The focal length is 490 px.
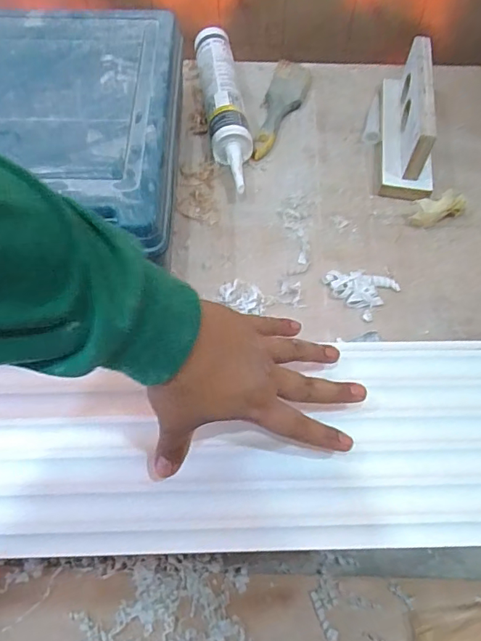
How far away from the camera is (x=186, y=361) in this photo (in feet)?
0.978

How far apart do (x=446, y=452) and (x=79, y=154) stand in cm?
40.6

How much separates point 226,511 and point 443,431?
19.3cm

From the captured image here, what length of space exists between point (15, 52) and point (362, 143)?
0.412m

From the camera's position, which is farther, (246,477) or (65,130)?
(65,130)

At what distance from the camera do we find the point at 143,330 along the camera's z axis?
0.269m

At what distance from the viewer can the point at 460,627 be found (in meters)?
0.308

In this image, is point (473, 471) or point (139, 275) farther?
point (473, 471)

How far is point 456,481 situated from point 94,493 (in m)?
0.289

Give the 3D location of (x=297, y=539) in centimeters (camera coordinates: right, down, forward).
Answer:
(4.3, 16.6, 37.2)

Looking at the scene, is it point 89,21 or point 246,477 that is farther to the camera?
point 89,21

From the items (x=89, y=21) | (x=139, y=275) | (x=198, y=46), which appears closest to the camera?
(x=139, y=275)

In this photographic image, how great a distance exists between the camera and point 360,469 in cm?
39.6

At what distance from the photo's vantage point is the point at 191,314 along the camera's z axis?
28.9cm

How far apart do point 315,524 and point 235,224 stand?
12.97 inches

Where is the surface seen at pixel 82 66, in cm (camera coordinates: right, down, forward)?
(-16.4, -26.5, 51.0)

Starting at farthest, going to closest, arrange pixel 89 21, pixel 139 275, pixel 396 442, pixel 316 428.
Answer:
pixel 89 21
pixel 396 442
pixel 316 428
pixel 139 275

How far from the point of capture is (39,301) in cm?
24.0

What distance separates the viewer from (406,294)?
0.514 meters

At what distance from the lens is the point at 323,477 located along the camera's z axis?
0.393 meters

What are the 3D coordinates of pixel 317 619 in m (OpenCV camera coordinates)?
(0.127, 0.495, 0.812)

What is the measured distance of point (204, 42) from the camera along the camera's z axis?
64.1cm

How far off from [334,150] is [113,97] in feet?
0.912
